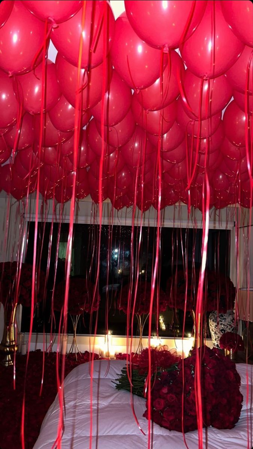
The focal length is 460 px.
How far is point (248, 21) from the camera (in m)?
1.507
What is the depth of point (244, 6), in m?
1.502
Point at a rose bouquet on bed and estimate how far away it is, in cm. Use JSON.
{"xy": [184, 389], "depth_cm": 209.6}
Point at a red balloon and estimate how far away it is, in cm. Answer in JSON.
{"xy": [134, 56], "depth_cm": 179.1}
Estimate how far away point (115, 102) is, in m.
2.118
